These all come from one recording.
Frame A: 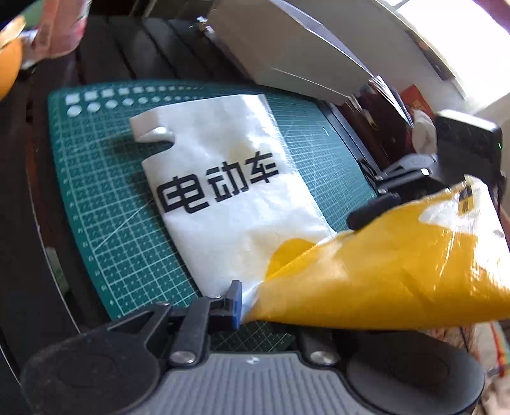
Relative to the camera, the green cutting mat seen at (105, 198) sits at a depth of 13.2 cm.
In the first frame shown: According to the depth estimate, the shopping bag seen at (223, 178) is 17.6 cm from the camera.
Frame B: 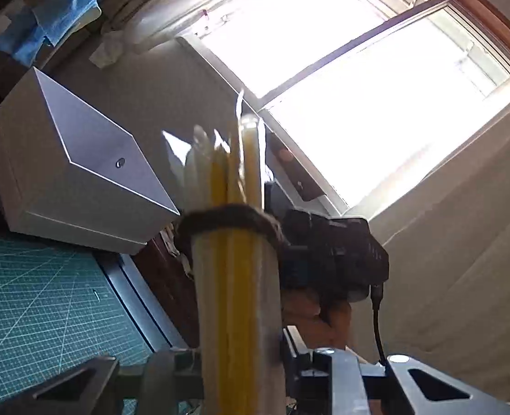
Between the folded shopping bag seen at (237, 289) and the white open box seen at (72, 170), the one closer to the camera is the folded shopping bag.
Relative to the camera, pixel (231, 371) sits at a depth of 8.9 cm.
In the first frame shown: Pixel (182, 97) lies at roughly 21.1 cm from the camera.
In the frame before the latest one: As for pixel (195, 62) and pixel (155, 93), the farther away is pixel (195, 62).
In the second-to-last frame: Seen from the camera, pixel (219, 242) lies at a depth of 16.3 cm.
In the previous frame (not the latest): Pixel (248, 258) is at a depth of 17.2 cm.
